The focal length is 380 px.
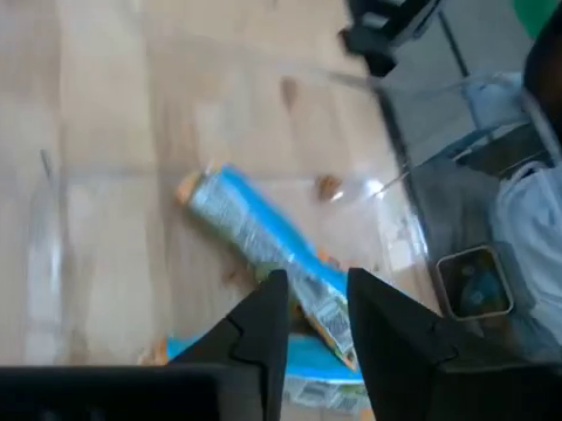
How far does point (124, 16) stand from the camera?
0.782 feet

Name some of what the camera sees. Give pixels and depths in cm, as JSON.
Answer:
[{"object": "blue granola bar", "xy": [259, 239], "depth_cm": 18.8}]

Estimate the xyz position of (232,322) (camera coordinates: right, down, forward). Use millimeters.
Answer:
(-9, 21, 72)

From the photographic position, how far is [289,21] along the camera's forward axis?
309 mm

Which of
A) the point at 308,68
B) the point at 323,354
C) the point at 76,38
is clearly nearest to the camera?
the point at 323,354

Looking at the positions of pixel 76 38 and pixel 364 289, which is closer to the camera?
pixel 364 289

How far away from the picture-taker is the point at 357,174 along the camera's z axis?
276 millimetres

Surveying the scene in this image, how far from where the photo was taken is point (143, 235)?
192mm

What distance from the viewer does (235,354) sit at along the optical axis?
60 millimetres

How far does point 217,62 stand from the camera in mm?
258

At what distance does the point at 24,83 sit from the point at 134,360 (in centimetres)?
15.1

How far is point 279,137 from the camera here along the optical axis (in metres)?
0.26

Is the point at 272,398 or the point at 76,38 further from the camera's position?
the point at 76,38

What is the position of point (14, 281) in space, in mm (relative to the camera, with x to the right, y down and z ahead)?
(-115, 30, 161)

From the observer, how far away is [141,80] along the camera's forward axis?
22.6 centimetres

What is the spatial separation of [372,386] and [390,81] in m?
0.30

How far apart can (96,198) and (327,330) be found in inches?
5.12

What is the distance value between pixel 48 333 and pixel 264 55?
224 mm
